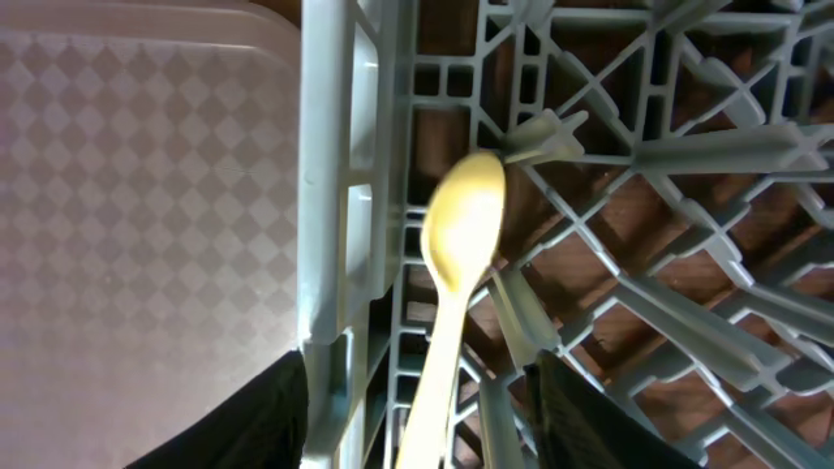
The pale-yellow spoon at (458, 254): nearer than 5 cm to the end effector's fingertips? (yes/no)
No
